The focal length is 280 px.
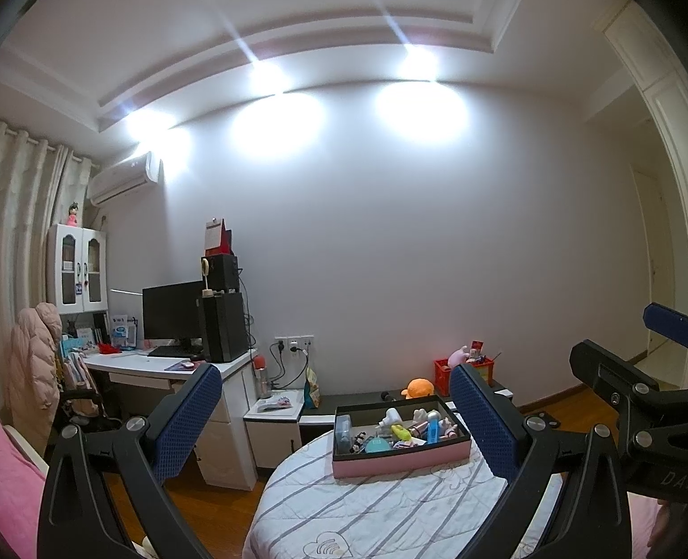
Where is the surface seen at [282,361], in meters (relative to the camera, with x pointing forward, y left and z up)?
(1.637, 0.380, -0.510)

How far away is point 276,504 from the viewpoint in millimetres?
353

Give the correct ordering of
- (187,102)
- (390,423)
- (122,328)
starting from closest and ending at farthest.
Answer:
(390,423) → (187,102) → (122,328)

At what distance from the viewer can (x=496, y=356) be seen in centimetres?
159.3

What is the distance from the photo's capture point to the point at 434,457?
440 millimetres

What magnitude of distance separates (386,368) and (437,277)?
648 millimetres

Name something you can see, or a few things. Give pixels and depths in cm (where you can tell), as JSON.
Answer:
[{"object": "pink-sided tray", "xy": [400, 458], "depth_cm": 44.1}, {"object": "teal round lid", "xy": [378, 446], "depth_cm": 49.7}, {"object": "clear grey box", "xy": [342, 427]}, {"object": "round table", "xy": [385, 519], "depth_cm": 30.9}, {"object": "white bottle", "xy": [390, 418], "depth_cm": 59.1}]

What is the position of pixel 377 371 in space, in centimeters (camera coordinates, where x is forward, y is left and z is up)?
(162.8, -21.0, -56.7)

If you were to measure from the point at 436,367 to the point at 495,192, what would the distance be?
1234mm

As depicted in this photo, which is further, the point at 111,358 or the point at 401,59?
the point at 401,59

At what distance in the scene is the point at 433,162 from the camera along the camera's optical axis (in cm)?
165.8

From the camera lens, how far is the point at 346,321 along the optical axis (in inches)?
64.77

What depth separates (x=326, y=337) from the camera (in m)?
1.65

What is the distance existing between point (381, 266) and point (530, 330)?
117.2 cm

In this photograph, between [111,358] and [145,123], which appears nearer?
[111,358]

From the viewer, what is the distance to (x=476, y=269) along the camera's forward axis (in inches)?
64.07

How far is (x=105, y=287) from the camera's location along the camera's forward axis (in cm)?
174.7

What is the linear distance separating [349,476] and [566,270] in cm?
209.2
